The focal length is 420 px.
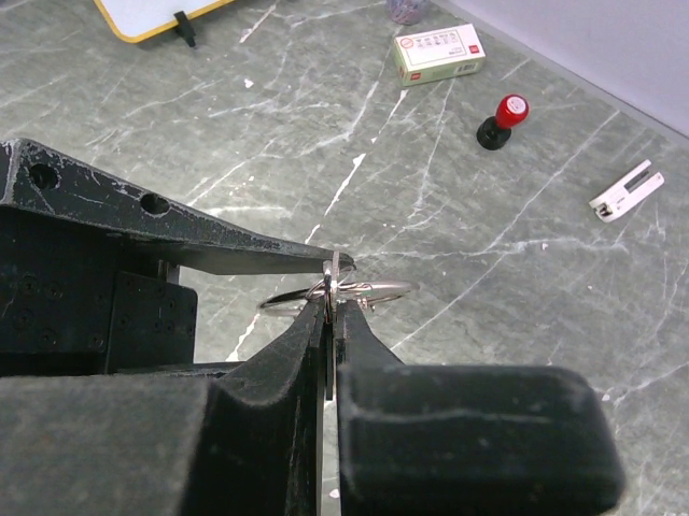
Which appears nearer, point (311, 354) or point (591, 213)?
point (311, 354)

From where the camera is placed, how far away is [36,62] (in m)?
0.528

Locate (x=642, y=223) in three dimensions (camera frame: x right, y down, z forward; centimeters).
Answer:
(39.1, -4.3, 56.6)

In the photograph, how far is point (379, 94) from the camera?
0.571m

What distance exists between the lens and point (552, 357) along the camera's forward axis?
506 mm

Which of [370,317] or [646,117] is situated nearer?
[370,317]

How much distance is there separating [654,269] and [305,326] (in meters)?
0.601

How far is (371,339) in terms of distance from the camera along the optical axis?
101 millimetres

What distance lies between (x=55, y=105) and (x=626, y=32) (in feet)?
2.403

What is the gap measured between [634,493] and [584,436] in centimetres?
59.7

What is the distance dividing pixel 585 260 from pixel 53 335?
57.0 cm

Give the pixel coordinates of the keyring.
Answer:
(377,288)

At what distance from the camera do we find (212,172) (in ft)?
1.695

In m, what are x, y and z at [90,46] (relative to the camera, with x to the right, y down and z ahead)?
(-0.339, -0.270, 0.542)

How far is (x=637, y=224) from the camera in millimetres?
565

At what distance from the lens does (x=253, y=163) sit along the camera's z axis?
526mm

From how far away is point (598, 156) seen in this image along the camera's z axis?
585 mm

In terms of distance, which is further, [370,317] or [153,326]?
[370,317]
